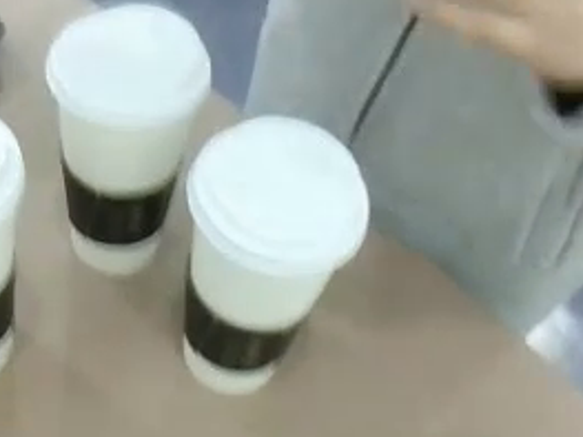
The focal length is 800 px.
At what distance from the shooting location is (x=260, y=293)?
1.304 ft

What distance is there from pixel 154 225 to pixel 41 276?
87mm

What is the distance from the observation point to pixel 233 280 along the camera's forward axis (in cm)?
39.5

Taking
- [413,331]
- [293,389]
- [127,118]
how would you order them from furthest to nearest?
[413,331] > [293,389] > [127,118]

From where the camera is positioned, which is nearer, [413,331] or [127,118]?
[127,118]

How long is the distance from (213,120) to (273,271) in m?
0.30

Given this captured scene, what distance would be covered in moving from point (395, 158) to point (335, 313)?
136mm

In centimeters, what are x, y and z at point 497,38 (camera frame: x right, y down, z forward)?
(8.6, -7.6, 32.4)

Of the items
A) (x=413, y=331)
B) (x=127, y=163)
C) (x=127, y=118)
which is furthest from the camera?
(x=413, y=331)

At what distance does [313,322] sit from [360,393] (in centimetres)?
5.9

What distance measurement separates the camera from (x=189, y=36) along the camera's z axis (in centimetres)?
43.8

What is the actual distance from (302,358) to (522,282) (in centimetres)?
20.4

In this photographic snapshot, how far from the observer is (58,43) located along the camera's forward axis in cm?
42.5

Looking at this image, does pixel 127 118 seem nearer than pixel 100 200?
Yes

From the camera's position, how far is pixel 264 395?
0.50 meters

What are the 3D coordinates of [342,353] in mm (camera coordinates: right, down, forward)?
(35, 90, 532)

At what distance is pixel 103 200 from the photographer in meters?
0.47

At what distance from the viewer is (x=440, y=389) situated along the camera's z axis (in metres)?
0.53

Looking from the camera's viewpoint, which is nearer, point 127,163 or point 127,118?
point 127,118

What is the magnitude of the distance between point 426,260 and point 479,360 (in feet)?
0.29

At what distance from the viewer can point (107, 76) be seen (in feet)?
1.34

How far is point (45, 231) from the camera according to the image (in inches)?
21.31

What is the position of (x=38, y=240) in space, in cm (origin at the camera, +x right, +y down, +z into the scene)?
(-17.3, 1.3, 53.5)
